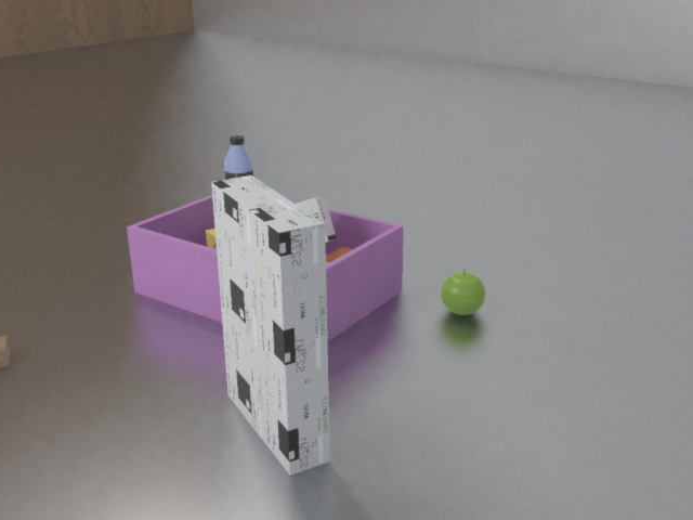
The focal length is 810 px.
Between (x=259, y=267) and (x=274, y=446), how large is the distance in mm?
228

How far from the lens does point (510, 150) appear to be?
7.273 ft

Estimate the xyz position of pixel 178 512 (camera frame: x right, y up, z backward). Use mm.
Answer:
(-183, -274, -878)

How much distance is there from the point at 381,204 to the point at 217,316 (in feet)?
2.067

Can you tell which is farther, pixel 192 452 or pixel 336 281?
pixel 336 281

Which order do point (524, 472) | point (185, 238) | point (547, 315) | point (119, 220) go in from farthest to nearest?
point (119, 220) → point (185, 238) → point (547, 315) → point (524, 472)

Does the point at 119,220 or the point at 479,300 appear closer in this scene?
the point at 479,300

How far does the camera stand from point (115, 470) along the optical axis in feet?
3.105

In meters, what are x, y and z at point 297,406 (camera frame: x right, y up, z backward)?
(-0.055, -0.164, -0.903)

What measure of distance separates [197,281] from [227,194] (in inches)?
15.31

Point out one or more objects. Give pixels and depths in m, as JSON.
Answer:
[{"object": "box", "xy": [274, 317], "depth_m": 0.875}]

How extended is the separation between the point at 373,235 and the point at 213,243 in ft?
0.924

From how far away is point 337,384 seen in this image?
1115 mm

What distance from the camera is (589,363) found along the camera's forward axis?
3.801ft

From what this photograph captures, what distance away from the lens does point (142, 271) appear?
1.363 metres

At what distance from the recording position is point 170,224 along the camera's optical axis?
4.643ft

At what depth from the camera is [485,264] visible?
58.65 inches

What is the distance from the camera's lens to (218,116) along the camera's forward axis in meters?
2.617
